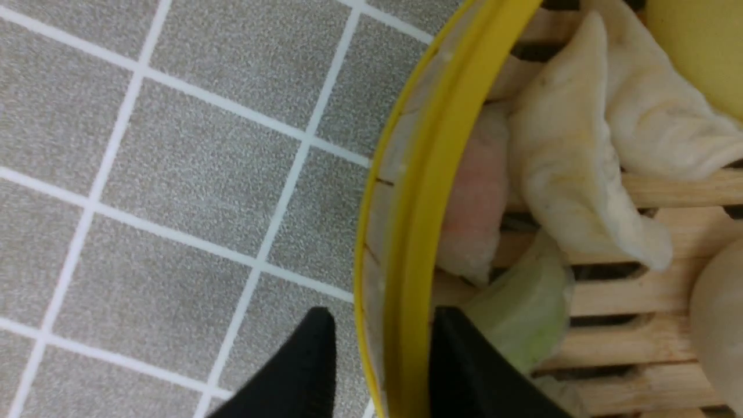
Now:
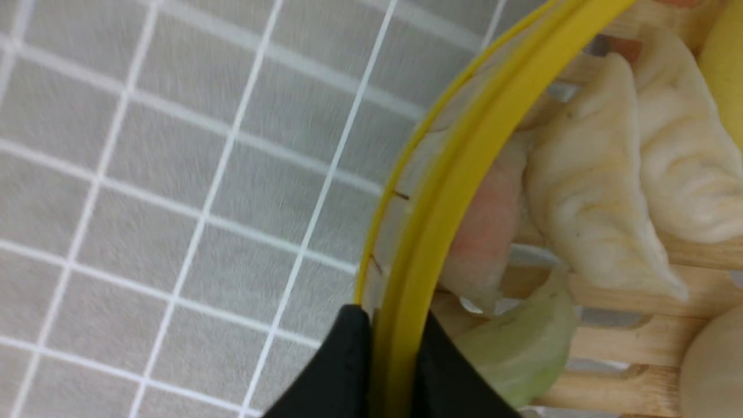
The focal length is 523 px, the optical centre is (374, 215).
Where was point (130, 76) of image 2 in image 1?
out of view
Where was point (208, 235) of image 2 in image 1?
[148, 103]
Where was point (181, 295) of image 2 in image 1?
[103, 202]
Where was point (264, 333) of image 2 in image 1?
[242, 271]
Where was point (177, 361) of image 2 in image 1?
[98, 310]
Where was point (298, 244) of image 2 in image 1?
[300, 128]
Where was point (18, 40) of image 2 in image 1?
out of view
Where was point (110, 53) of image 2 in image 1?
out of view
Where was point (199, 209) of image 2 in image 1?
[134, 56]
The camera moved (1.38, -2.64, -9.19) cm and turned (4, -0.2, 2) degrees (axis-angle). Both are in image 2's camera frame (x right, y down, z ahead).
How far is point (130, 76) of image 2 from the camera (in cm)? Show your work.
Match in image 1: out of view, so can't triangulate
Depth ≈ 22.1 cm
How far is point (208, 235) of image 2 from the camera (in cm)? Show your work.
Match in image 1: (148, 103)
Lens distortion: small
Corrected for the turn = (148, 103) rotated by (-4, 0.2, -2) degrees = (150, 149)
Parallax in y = 149 - 235 = -86 px
Pixels from centre = 149 - 215 = -66 px
Depth = (focal length * move down - pixels from centre * move ahead) / parallax = (523 * (-2.64) - (-66) * (-9.19)) / (-86) = (-1380.72 - 606.54) / (-86) = -1987.26 / (-86) = 23.1 cm
